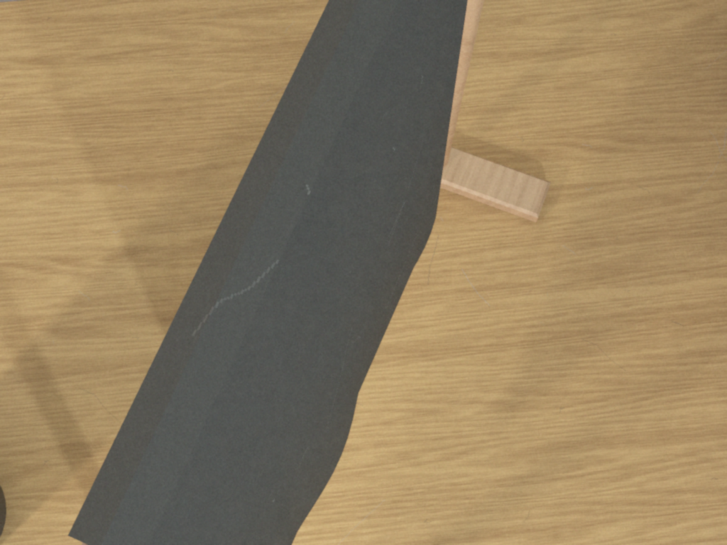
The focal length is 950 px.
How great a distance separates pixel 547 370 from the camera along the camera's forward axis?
2.099 feet

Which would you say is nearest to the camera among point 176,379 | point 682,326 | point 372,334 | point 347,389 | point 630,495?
point 176,379

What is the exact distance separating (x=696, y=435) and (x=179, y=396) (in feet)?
1.63

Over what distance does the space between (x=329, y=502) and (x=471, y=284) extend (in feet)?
0.58

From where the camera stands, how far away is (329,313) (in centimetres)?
32.1

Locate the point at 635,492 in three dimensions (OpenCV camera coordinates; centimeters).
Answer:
(17.6, 14.3, 61.3)

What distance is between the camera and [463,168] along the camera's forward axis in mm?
677

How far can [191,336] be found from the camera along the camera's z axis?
0.21 metres

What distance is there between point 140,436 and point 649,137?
0.57m

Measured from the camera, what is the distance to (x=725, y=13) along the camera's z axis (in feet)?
2.42

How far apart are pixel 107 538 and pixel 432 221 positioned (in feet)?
1.24

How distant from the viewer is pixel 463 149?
2.281ft

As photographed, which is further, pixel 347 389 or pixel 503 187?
pixel 503 187

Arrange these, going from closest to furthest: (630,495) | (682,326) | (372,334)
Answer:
(372,334), (630,495), (682,326)

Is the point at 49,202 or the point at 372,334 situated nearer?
the point at 372,334

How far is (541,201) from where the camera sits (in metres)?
0.67

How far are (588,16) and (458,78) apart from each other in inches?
8.91

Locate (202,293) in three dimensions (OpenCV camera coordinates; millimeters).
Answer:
(-37, 5, 220)

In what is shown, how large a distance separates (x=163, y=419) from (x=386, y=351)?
43.9 centimetres

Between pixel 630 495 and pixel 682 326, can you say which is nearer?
pixel 630 495

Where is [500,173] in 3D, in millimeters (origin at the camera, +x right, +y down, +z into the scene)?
(98, -71, 676)

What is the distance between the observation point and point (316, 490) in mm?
494

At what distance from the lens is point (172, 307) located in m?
0.65
